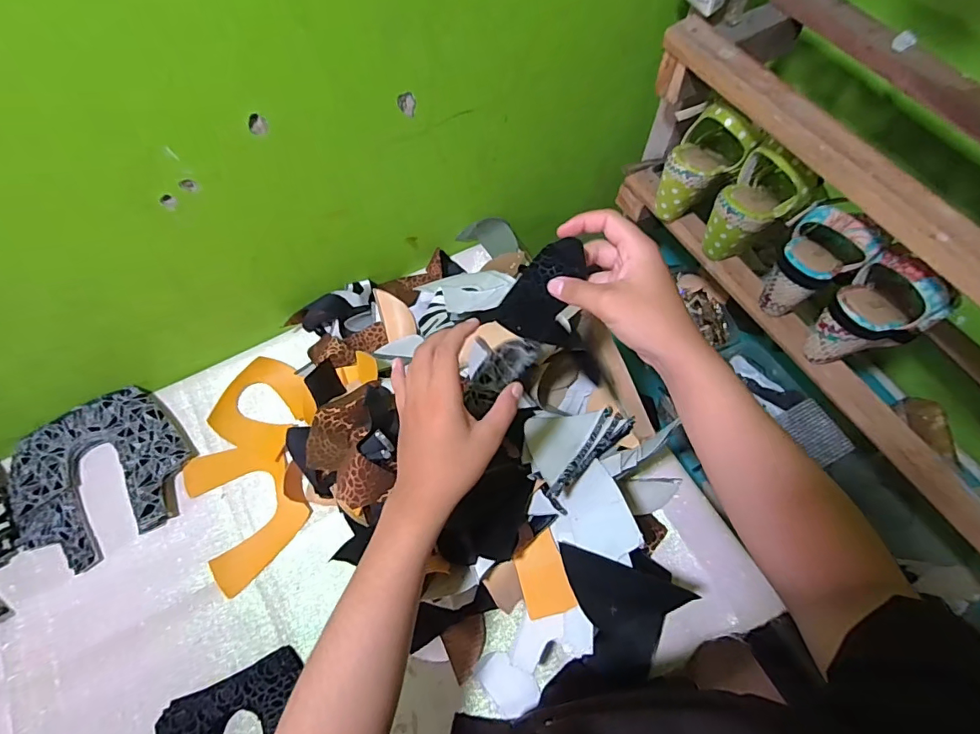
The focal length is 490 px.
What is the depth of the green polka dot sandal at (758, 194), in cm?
56.9
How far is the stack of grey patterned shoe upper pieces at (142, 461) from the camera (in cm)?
60.2
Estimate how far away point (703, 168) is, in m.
0.565
